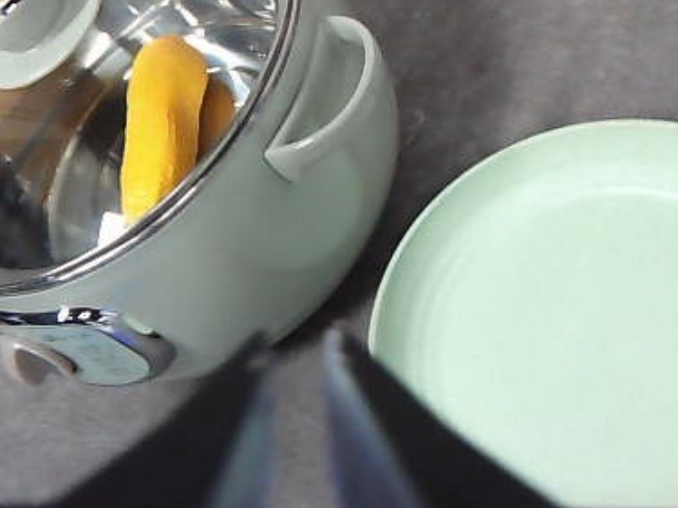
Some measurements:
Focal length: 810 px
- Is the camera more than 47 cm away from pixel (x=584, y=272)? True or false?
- false
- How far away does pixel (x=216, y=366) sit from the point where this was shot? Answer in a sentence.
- From the viewpoint of this photo, pixel (x=216, y=366) is 41 cm away.
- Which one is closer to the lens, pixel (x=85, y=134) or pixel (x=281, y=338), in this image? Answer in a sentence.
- For pixel (x=85, y=134) versus pixel (x=281, y=338), closer to the camera is pixel (x=281, y=338).
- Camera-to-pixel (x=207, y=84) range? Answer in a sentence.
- Pixel (x=207, y=84) is at a depth of 45 cm.
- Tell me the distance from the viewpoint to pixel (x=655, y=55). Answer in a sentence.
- The image puts pixel (x=655, y=55) at a depth of 41 cm.
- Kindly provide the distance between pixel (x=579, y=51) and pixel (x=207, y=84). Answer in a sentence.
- The 3D distance between pixel (x=579, y=51) and pixel (x=207, y=84) comes to 20 cm.
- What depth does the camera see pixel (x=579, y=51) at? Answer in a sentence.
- Pixel (x=579, y=51) sits 43 cm from the camera.
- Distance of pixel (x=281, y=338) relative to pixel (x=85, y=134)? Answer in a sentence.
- From pixel (x=85, y=134) to pixel (x=281, y=338) it is 18 cm.
